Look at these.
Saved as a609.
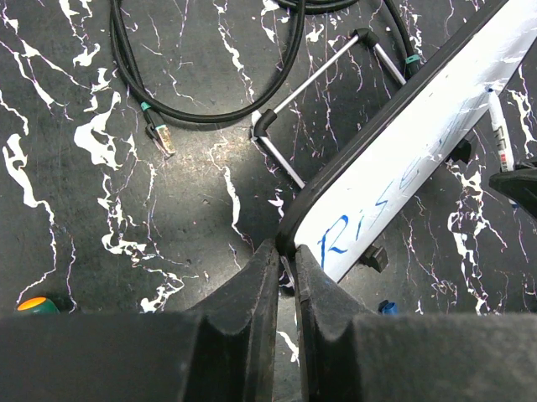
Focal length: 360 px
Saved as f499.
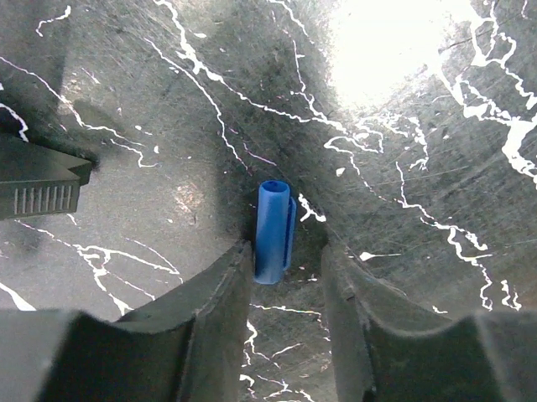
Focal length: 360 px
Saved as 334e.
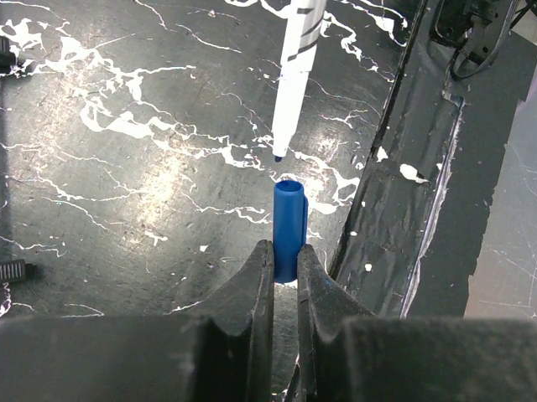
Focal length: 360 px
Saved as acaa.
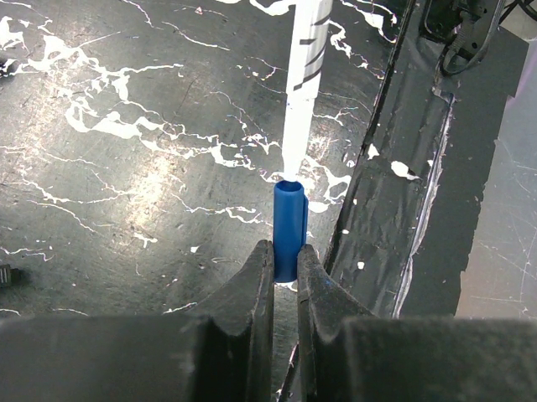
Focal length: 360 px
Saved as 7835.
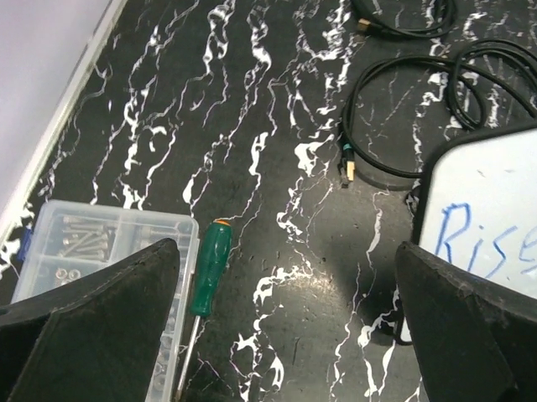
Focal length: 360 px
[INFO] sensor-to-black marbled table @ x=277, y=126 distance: 0.405 metres
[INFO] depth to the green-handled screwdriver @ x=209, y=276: 0.332 metres
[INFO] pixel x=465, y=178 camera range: 0.208 metres
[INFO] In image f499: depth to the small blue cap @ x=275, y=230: 0.136 metres
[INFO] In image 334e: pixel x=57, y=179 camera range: 0.262 metres
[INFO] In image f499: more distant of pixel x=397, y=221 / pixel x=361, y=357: pixel x=397, y=221
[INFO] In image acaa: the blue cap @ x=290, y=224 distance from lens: 0.132 metres
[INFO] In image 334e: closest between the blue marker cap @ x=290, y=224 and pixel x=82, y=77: the blue marker cap @ x=290, y=224
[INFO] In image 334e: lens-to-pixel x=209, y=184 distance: 0.278 metres
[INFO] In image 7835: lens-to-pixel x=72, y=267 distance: 0.310 metres
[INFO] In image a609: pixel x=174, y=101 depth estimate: 0.293 metres
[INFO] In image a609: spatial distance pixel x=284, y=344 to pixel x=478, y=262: 0.234 metres
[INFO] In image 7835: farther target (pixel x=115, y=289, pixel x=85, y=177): pixel x=85, y=177
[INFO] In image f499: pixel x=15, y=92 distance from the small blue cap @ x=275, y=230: 0.096 metres
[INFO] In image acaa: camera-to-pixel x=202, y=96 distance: 0.283 metres
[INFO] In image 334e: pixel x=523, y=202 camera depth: 0.321 metres
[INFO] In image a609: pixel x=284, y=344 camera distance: 0.318 metres
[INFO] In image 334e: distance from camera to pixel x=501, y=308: 0.305 metres
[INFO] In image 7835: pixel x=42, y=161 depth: 0.382 metres
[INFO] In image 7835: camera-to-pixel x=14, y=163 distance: 0.389 metres
